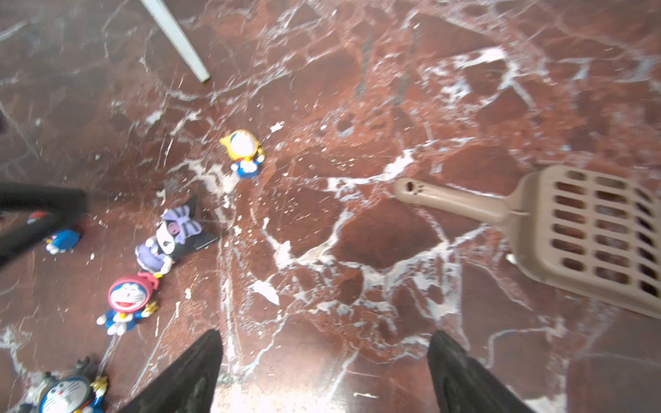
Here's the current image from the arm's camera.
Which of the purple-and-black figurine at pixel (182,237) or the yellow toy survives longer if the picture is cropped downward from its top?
the purple-and-black figurine
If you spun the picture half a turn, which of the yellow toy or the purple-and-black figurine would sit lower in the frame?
the yellow toy
